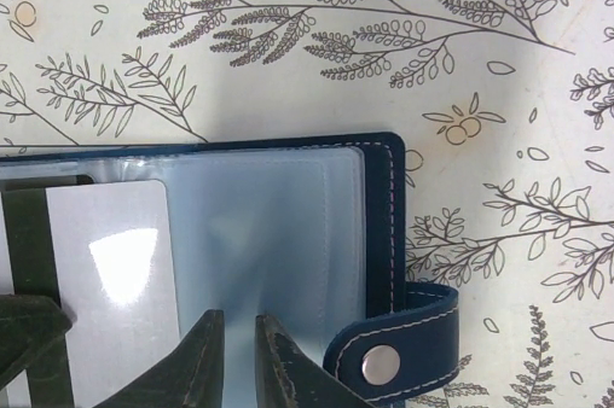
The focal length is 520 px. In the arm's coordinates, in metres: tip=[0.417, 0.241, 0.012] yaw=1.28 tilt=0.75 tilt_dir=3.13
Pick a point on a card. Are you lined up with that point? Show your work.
Card: at (77, 243)
Where the gripper would land if it went straight down: (240, 323)
Offset right in the image ≈ -0.049 m
Offset up in the image ≈ 0.023 m
Image right, in the arm's axes = (cos(yaw), sin(yaw)) = (cos(1.28), sin(1.28)) = (0.287, 0.958)
Image up, in the arm's axes = (-sin(yaw), cos(yaw)) = (-0.958, 0.287)
Move = offset right × image right + offset up × image up = -0.049 × (0.287, 0.958) + 0.023 × (-0.958, 0.287) = (-0.036, -0.040) m
Goal = tip + move = (0.417, 0.241) + (-0.036, -0.040) = (0.381, 0.201) m
Distance to move = √((-0.036)² + (-0.040)²) = 0.054 m
Lined up (within 0.02 m)? 0.054 ≥ 0.02, so no
